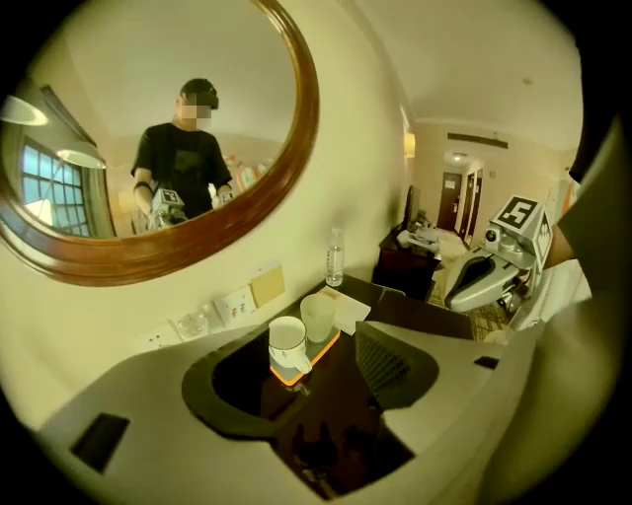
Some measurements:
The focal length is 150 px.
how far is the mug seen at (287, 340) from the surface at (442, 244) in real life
approximately 423.3 cm
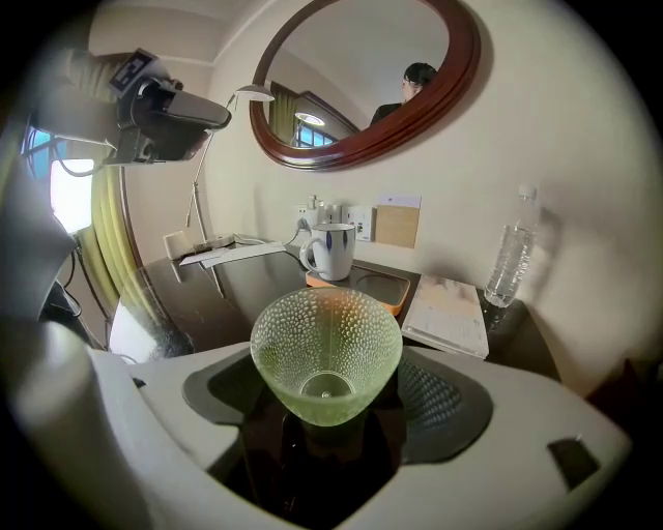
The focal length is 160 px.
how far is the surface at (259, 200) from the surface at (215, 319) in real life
approximately 56.6 cm
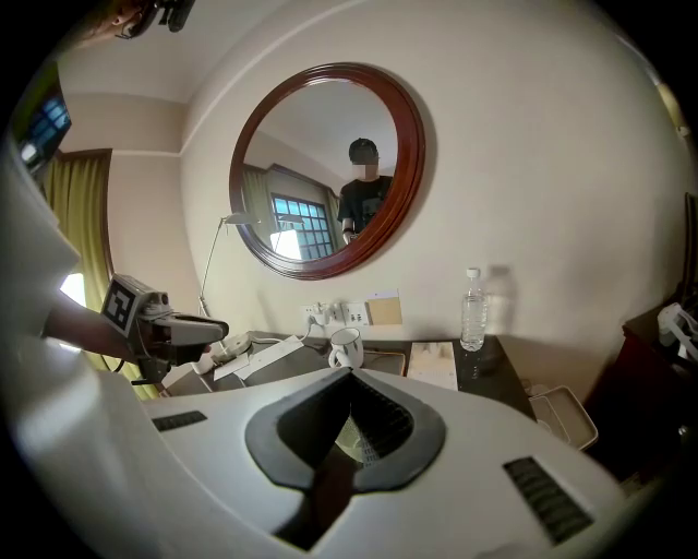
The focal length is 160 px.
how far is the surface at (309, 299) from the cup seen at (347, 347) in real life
approximately 30.2 cm
